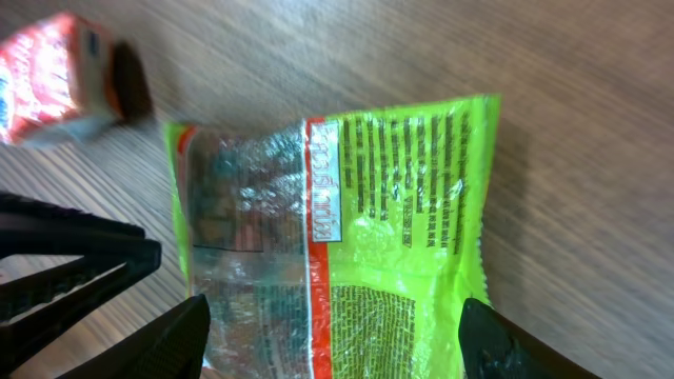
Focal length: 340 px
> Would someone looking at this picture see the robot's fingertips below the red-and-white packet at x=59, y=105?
Yes.
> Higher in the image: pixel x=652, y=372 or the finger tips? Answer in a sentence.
In the image, the finger tips appear higher than pixel x=652, y=372.
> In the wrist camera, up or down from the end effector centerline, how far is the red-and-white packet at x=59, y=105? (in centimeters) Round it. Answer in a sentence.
Offset is 4 cm up.
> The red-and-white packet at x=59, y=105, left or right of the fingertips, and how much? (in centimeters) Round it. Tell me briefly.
Approximately 13 cm left.
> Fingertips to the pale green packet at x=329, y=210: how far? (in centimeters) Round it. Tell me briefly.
About 5 cm straight-line.
